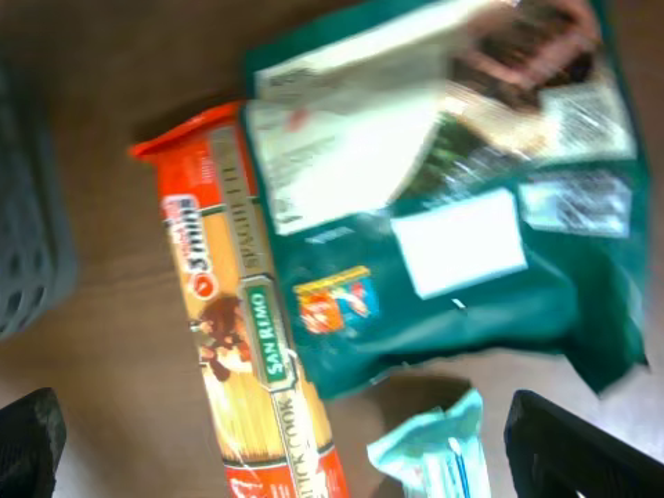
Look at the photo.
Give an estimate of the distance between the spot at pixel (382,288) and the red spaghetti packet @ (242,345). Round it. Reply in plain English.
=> Somewhere around 11 centimeters.
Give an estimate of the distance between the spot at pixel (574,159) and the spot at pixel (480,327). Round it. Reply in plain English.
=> Somewhere around 10 centimeters.
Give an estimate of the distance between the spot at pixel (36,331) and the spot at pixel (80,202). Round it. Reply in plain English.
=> Somewhere around 13 centimeters.
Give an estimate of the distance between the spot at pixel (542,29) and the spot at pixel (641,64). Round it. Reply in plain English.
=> Somewhere around 10 centimeters.
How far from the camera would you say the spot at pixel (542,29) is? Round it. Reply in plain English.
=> The depth is 23 centimeters.
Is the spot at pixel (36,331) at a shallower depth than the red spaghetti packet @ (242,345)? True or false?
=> False
